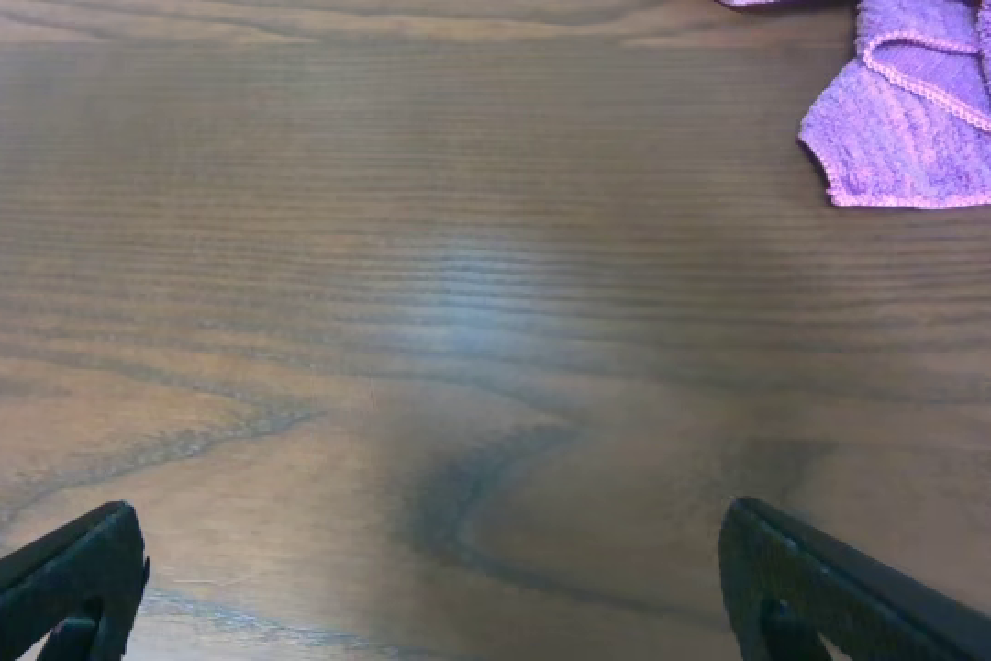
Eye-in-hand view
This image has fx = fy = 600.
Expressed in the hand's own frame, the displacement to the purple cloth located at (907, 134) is 18.3 cm to the right, 4.5 cm up and 16.3 cm forward.
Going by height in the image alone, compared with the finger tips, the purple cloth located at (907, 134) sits higher.
